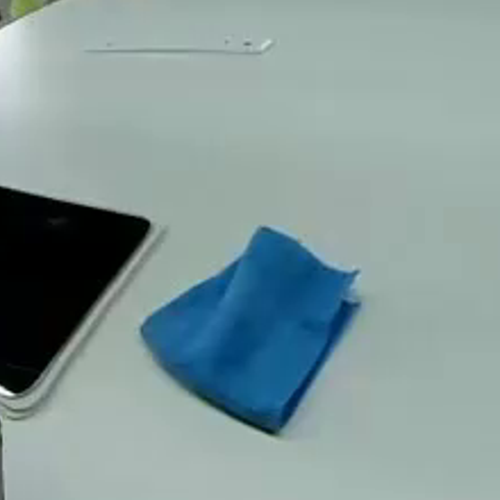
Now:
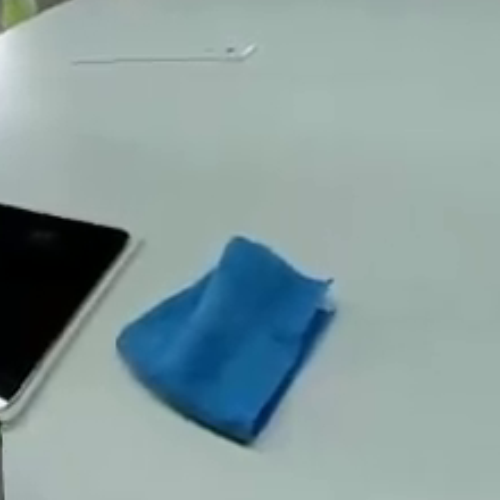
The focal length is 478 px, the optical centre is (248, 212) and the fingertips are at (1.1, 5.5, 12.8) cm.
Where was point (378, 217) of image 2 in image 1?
[397, 211]
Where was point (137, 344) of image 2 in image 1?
[163, 331]
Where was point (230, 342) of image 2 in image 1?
[259, 330]
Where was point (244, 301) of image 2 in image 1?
[270, 290]
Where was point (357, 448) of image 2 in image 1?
[382, 439]
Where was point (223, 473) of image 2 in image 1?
[244, 464]
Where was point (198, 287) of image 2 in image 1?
[225, 275]
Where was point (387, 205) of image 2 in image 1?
[406, 200]
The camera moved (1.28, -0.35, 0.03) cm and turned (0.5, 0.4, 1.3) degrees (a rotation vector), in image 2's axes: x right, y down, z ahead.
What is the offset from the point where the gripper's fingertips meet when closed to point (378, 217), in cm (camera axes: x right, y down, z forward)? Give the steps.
In image 1: (397, 211)
Lens distortion: too large to triangulate
Estimated depth ≈ 31.9 cm
Right of the camera ≈ 8.9 cm
Down from the camera ≈ 0.3 cm
Offset = (right, down, depth) - fingertips = (8.9, 0.3, 31.9) - (1.1, 5.5, 12.8) = (7.8, -5.2, 19.1) cm
Between the fingers? no
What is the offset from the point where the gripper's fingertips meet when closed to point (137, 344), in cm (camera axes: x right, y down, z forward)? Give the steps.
In image 1: (163, 331)
Lens distortion: too large to triangulate
Estimated depth ≈ 24.2 cm
Right of the camera ≈ -5.9 cm
Down from the camera ≈ 7.0 cm
Offset = (right, down, depth) - fingertips = (-5.9, 7.0, 24.2) - (1.1, 5.5, 12.8) = (-7.0, 1.5, 11.4) cm
Between the fingers? no
